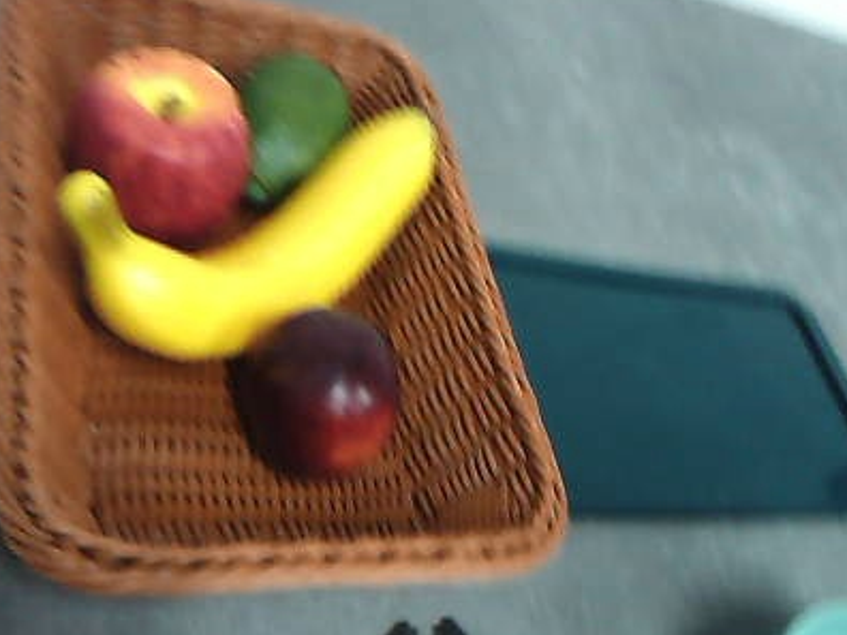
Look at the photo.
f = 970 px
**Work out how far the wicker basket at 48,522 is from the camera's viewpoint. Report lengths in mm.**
It's 272 millimetres away.

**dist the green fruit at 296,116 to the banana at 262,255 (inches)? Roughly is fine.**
Roughly 3 inches in a straight line.

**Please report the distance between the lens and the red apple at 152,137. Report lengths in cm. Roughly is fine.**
Looks like 36 centimetres.

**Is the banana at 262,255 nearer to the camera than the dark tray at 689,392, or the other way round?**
the banana

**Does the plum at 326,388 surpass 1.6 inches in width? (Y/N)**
Y

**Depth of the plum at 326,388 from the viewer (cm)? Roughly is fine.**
It's 34 centimetres away.

